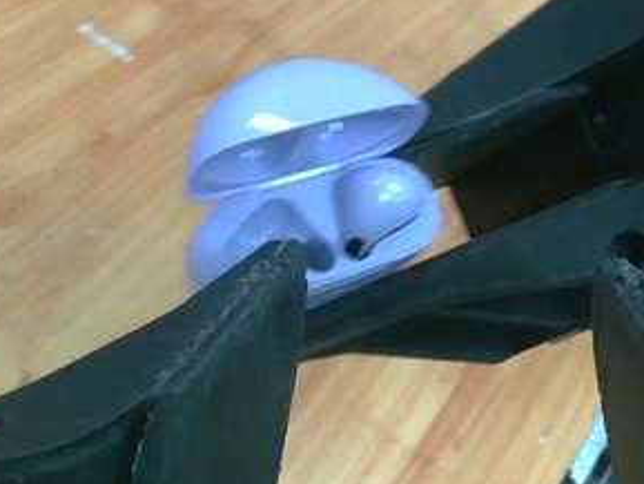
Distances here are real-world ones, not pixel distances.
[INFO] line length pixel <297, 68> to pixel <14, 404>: 8.3 centimeters
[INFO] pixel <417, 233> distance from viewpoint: 16.6 centimeters
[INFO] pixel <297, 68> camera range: 15.2 centimeters
